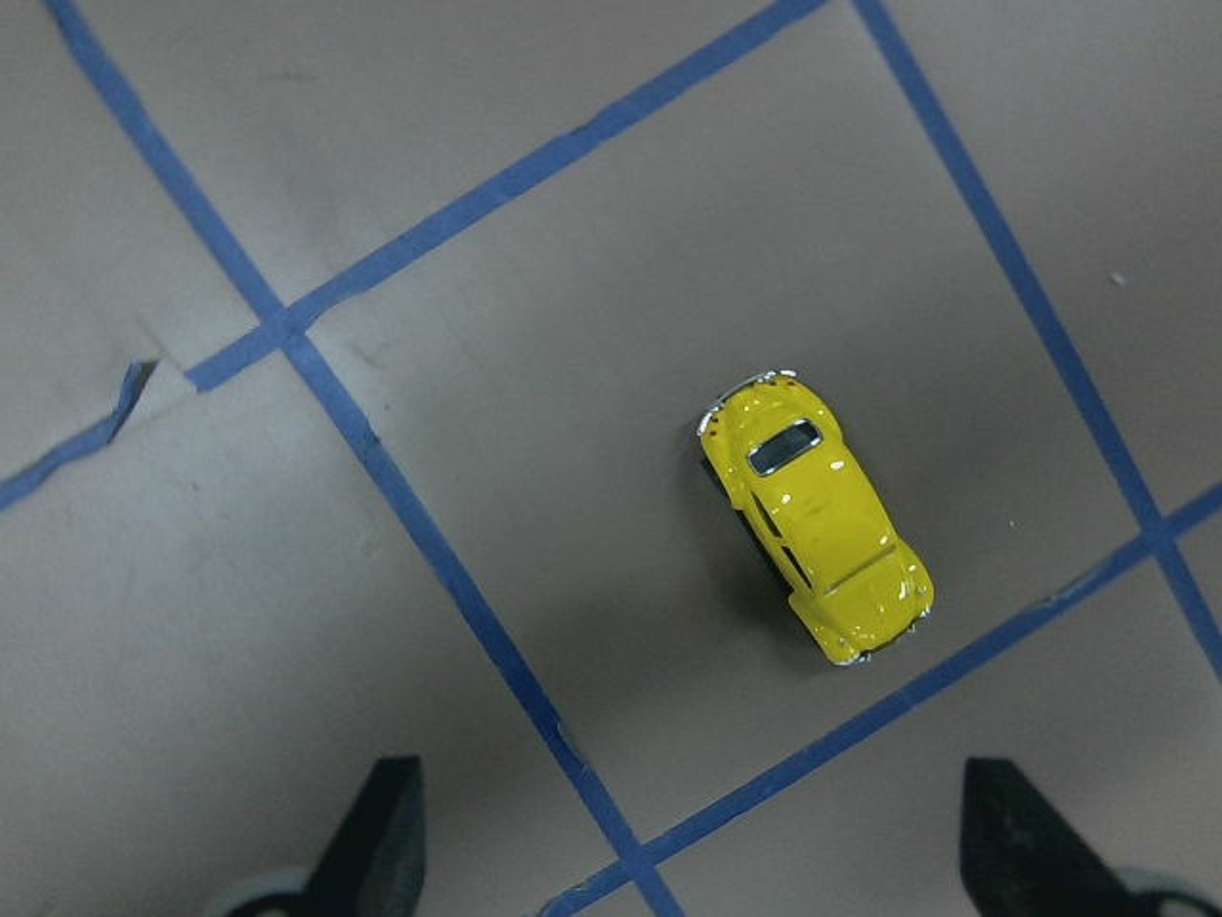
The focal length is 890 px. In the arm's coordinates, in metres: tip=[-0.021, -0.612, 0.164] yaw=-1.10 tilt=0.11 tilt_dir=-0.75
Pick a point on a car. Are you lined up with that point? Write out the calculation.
Car: pixel (778, 457)
Where the gripper would land: (604, 581)
Offset right in the picture ~ 0.057 m
Offset up in the picture ~ 0.048 m
Picture right, in the arm's axes = (cos(yaw), sin(yaw)) = (cos(-1.10), sin(-1.10)) = (0.454, -0.891)
Picture up, in the arm's axes = (-sin(yaw), cos(yaw)) = (0.891, 0.454)
Move = offset right * picture right + offset up * picture up = 0.057 * (0.454, -0.891) + 0.048 * (0.891, 0.454) = (0.069, -0.029) m
Goal = tip + move = (-0.021, -0.612) + (0.069, -0.029) = (0.048, -0.641) m
Length of the move = sqrt(0.069**2 + (-0.029)**2) = 0.075 m
Lined up (within 0.02 m)? 0.075 >= 0.02, so no
